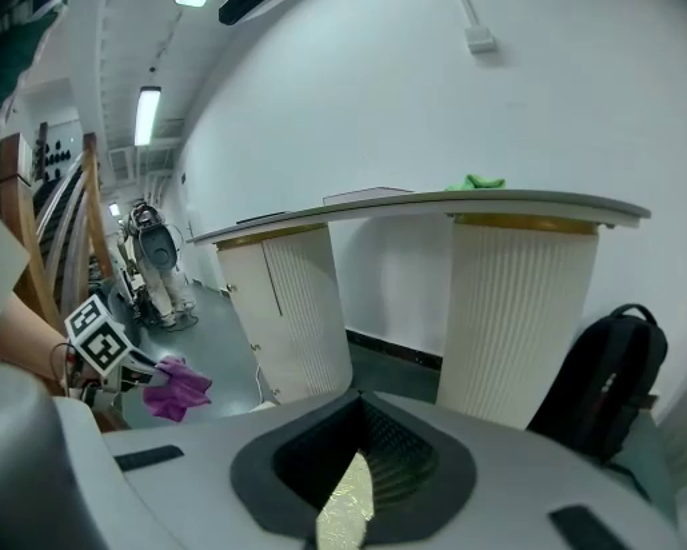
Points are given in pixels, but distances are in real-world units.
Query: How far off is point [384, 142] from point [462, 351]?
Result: 29.9 in
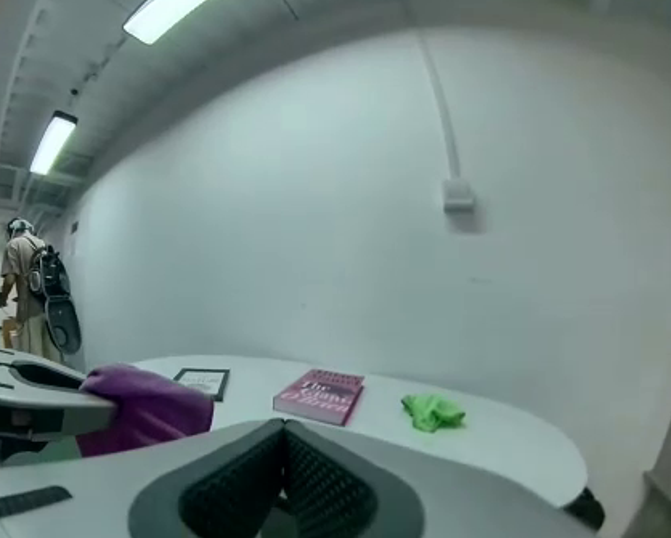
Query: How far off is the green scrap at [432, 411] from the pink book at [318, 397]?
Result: 9.1 in
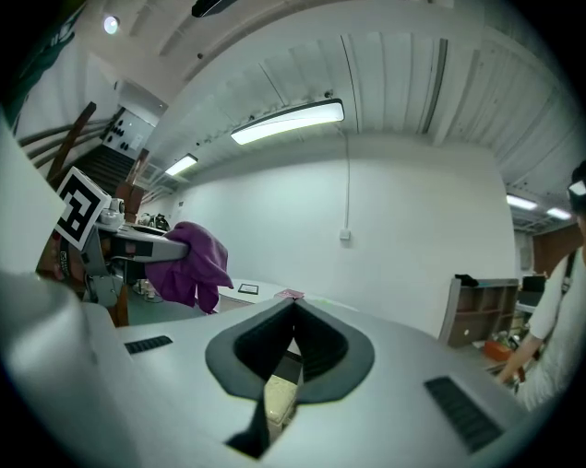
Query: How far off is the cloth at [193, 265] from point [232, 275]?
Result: 64.3 in
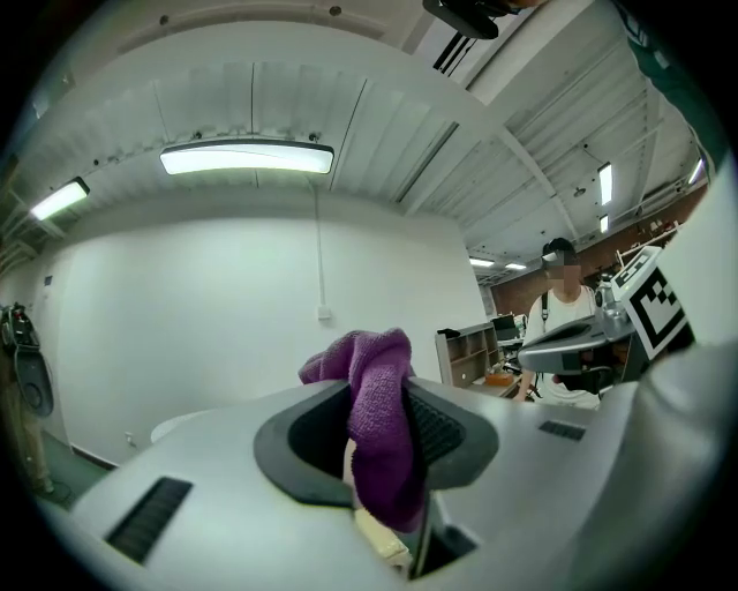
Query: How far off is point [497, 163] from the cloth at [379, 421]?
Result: 92.0 in
